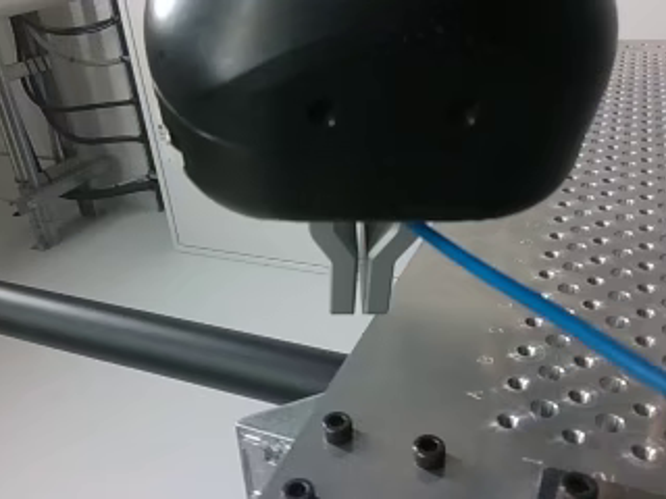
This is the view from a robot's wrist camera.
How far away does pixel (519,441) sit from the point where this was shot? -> Estimated at 0.7 ft.
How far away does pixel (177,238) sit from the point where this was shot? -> Estimated at 5.8 ft.
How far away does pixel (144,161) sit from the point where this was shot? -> Estimated at 6.4 ft.
